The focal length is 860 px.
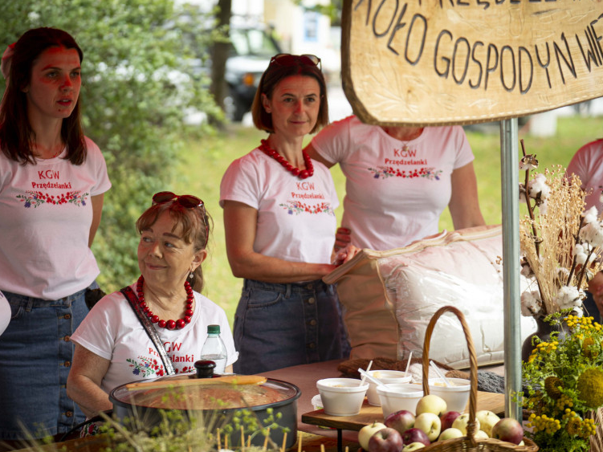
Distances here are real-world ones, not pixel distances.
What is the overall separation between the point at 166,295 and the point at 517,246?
1.02 metres

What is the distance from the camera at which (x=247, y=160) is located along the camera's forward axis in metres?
3.03

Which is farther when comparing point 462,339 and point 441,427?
point 462,339

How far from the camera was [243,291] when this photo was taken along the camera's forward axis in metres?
3.16

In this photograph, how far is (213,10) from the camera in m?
6.94

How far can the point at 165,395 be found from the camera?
5.71 ft

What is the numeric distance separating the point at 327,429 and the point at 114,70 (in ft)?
15.7

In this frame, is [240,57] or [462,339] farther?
[240,57]

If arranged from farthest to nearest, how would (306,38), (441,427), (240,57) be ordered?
(306,38) → (240,57) → (441,427)

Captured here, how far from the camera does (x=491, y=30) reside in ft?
5.72

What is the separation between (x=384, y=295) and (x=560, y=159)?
980 centimetres

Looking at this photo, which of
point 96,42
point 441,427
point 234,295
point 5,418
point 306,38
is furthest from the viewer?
point 306,38

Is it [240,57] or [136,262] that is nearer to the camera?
[136,262]

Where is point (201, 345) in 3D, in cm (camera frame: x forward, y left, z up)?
(242, 28, -34)

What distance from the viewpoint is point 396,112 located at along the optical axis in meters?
1.57

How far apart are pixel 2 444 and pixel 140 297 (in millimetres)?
871

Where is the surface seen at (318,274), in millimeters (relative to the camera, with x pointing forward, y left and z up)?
(2954, -57, -164)

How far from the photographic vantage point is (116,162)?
6.63 m

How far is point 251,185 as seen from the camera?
9.82ft

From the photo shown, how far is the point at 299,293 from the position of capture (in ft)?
10.0

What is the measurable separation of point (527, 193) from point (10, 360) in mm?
1782

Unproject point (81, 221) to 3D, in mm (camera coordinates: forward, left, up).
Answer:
(3035, 778, 17)

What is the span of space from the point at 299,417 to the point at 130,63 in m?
4.67
